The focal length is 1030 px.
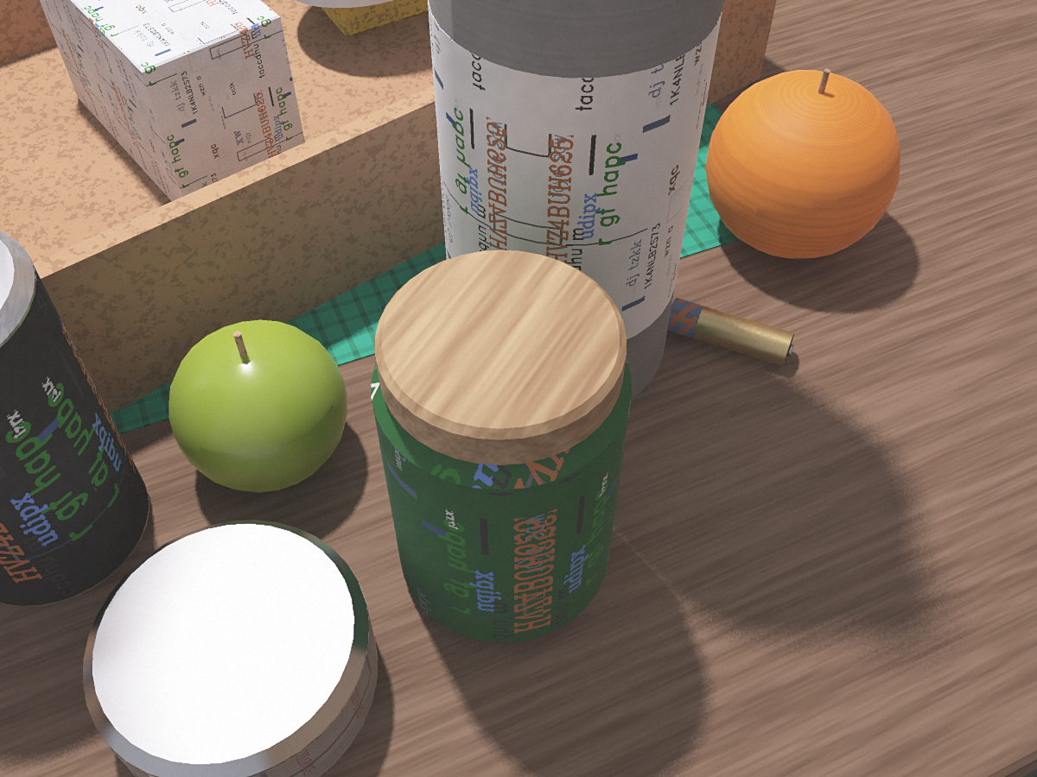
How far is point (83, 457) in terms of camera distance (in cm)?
31.9

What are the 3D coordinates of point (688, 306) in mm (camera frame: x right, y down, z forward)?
(69, -34, 422)

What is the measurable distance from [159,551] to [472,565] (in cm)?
10.4

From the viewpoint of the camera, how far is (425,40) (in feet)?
1.836

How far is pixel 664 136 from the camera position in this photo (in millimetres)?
308

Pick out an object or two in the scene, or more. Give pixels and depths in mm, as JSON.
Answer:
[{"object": "can", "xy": [232, 656], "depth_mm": 305}, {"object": "box", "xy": [182, 83], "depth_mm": 420}]

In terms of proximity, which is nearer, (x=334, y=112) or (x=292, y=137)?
(x=292, y=137)

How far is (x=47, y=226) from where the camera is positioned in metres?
0.467

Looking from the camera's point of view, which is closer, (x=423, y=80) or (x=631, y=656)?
(x=631, y=656)

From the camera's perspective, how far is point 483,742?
0.324 metres

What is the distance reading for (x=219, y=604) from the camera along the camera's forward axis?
31.5cm

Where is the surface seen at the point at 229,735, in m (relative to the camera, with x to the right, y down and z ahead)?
(-0.081, 0.098, 0.290)

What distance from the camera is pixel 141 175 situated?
0.489 m

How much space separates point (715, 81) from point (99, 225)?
0.304 meters

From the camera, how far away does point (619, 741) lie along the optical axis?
1.065 ft

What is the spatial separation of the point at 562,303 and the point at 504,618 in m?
0.106

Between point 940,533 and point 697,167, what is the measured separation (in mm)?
213

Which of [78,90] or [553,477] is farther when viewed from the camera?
[78,90]
